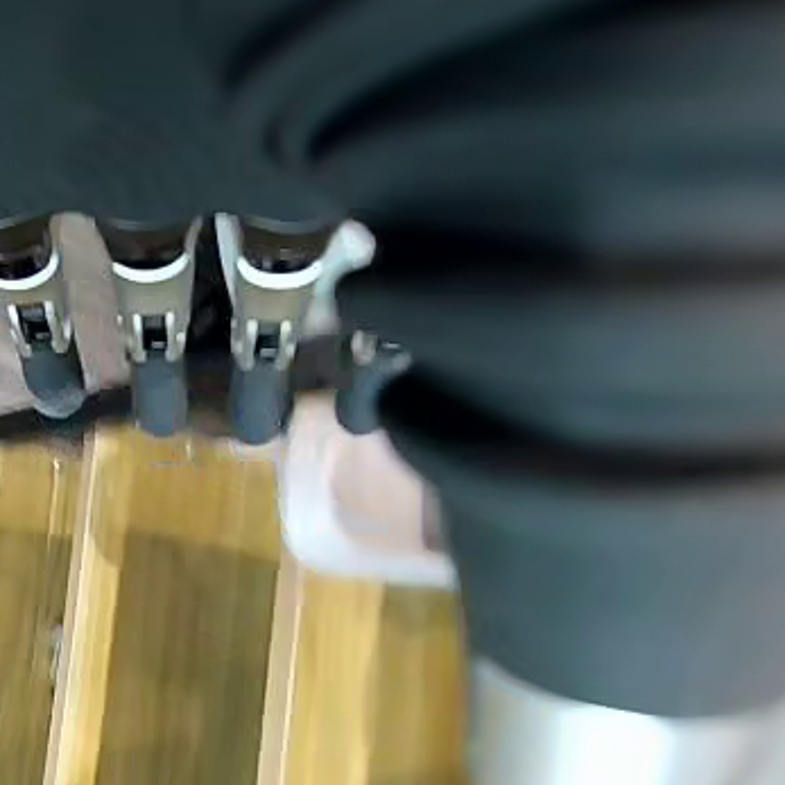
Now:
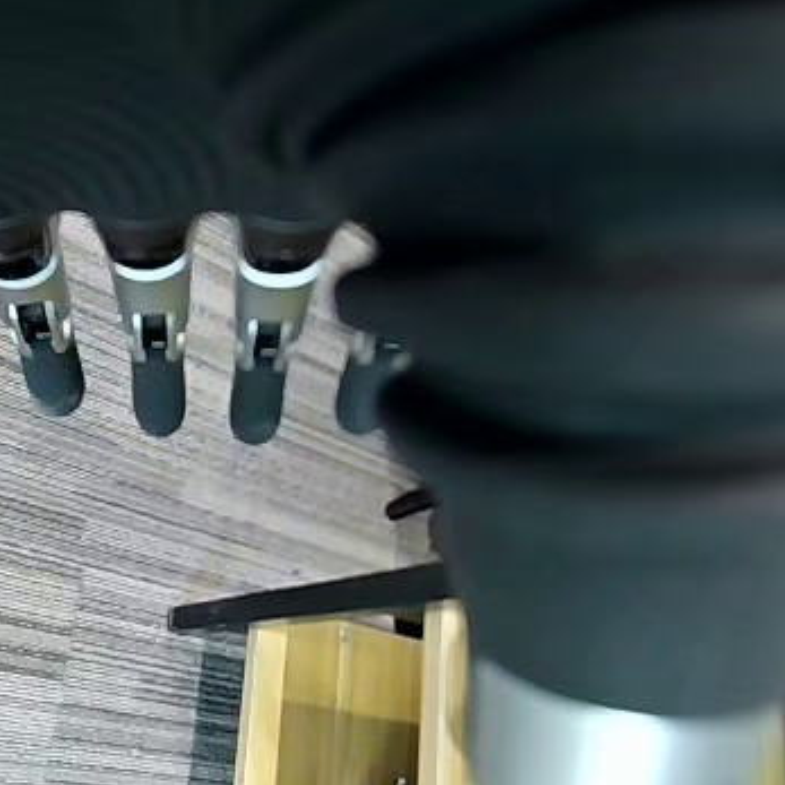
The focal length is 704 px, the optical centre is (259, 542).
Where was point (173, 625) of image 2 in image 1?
out of view
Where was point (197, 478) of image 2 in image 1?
out of view
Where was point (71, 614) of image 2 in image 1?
out of view
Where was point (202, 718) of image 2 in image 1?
out of view
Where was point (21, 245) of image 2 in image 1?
on the gripper
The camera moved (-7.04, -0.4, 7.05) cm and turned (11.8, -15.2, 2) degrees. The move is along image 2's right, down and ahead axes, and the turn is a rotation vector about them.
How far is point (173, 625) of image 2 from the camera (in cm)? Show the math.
In image 1: out of view, so can't triangulate
Depth ≈ 63.5 cm
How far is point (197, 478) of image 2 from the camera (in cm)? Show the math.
In image 1: out of view, so can't triangulate
Depth ≈ 67.4 cm
